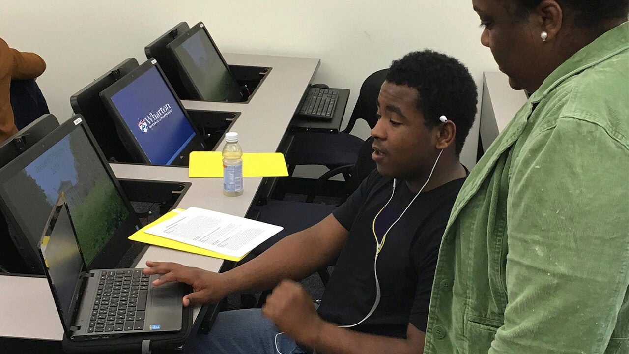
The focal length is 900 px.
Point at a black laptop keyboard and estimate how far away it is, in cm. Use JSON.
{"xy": [119, 302], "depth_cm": 171.0}
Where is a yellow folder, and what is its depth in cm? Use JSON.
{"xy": [174, 243], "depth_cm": 193.9}
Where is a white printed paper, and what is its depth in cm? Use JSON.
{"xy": [215, 231], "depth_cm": 199.2}
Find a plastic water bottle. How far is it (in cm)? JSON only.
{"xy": [232, 166], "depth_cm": 213.2}
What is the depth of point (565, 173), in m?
1.16
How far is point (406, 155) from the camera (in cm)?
176.4
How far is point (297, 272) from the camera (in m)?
1.95
